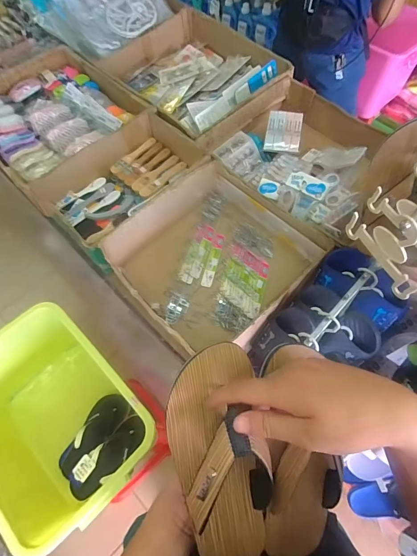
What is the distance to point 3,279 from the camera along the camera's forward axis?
199.4 cm

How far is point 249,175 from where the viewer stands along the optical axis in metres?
1.118

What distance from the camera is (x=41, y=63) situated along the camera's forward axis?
1.305 m

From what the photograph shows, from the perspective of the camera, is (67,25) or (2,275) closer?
(67,25)

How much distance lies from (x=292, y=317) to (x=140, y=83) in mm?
1097

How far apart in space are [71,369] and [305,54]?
142.6 cm

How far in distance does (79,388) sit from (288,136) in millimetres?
1104

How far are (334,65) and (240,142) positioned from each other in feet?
1.744

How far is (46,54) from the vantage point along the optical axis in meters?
1.301

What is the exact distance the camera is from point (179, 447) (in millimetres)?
345

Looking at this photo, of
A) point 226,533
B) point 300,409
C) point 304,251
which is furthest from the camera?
point 304,251

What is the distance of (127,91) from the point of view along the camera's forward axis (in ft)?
3.893

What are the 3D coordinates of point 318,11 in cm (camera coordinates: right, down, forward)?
(37.7, -90.9, 115.3)

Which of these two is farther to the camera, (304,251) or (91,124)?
(91,124)

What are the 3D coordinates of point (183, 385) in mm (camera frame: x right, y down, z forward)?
(-25, 109, 341)

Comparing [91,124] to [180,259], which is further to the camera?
[91,124]

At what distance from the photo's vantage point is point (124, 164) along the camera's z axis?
111.3 cm

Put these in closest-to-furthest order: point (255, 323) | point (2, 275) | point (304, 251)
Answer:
point (255, 323), point (304, 251), point (2, 275)

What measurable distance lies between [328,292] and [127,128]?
0.816m

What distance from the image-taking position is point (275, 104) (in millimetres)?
1215

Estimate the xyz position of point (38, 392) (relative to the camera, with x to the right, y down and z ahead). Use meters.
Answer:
(-0.548, 0.367, 1.085)

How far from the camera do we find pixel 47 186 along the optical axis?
100.7 cm

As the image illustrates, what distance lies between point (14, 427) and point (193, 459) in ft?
3.059
